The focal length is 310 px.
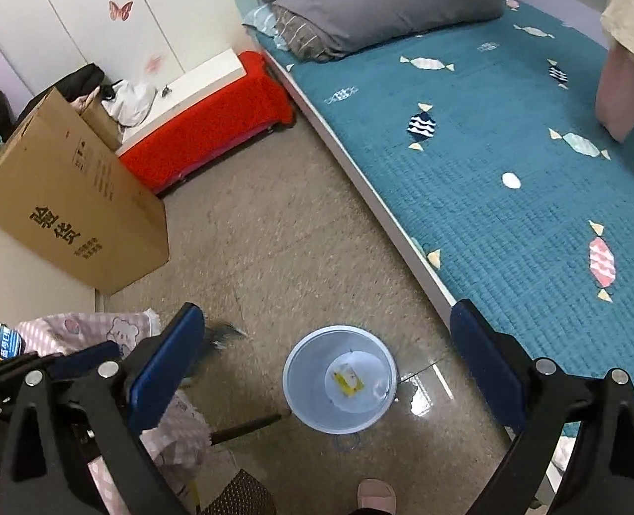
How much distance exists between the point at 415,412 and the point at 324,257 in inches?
23.06

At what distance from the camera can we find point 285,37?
2.622 ft

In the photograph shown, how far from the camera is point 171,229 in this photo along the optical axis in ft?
4.311

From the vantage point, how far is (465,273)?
1.558 ft

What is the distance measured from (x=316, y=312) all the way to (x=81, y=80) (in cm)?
135.7

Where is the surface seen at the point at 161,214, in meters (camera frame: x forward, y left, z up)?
(1.322, 0.742, 0.185)

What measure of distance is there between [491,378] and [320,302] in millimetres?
913

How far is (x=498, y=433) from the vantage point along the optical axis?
2.155ft

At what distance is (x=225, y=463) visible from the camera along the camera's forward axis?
2.697ft

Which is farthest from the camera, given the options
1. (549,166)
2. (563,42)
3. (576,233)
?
(563,42)

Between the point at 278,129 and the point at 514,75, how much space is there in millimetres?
1091

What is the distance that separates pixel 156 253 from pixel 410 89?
1.141 metres

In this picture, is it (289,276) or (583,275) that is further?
(289,276)

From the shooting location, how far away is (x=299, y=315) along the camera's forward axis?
98.5cm

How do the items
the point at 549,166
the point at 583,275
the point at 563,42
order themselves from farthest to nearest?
the point at 563,42 > the point at 549,166 > the point at 583,275

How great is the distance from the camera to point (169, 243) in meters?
1.280

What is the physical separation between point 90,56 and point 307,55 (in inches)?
42.93

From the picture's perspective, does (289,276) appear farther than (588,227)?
Yes

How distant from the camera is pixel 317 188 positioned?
1182 millimetres

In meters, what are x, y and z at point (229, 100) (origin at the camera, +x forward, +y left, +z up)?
(1.118, 0.370, 0.640)

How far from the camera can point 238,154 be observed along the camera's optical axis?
1.394m

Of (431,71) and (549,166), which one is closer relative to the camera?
(549,166)

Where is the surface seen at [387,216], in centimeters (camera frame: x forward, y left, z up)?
(62.1, -14.6, 8.3)
